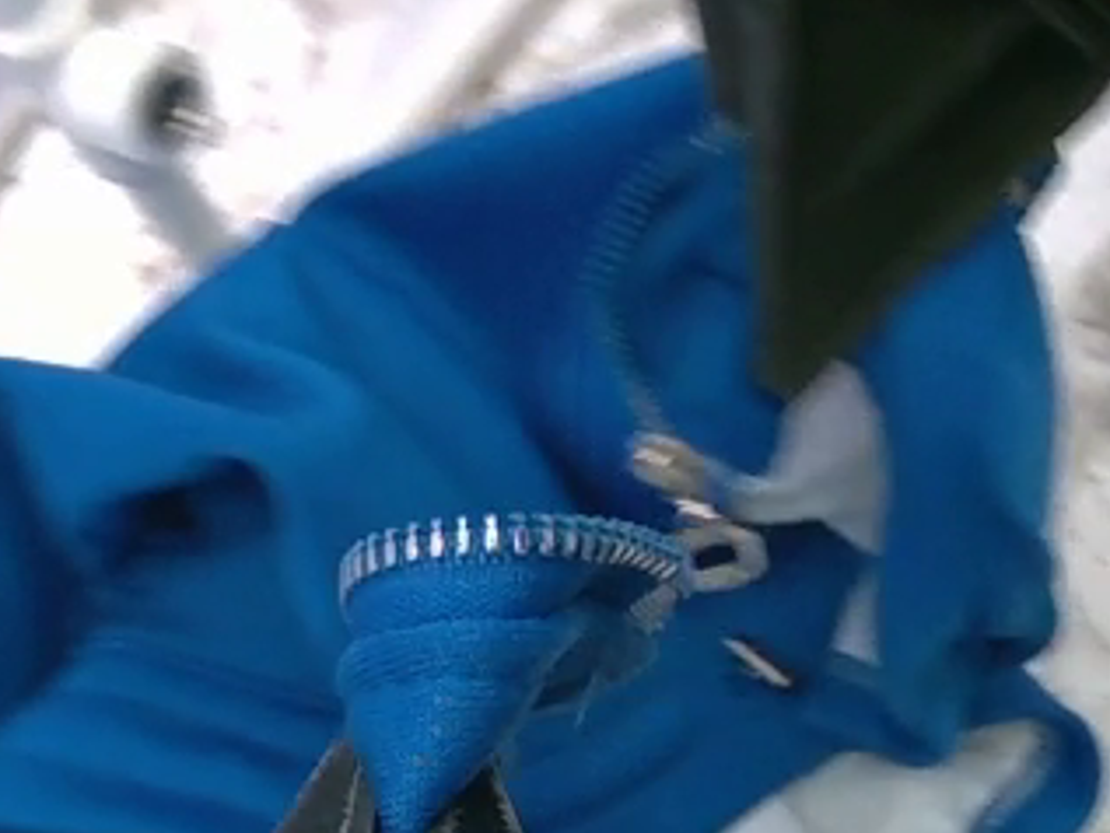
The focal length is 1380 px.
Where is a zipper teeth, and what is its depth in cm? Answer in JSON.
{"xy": [470, 540], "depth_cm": 12.1}
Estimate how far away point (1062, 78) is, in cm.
22.6
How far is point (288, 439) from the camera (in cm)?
36.5
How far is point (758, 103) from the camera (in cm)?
23.0
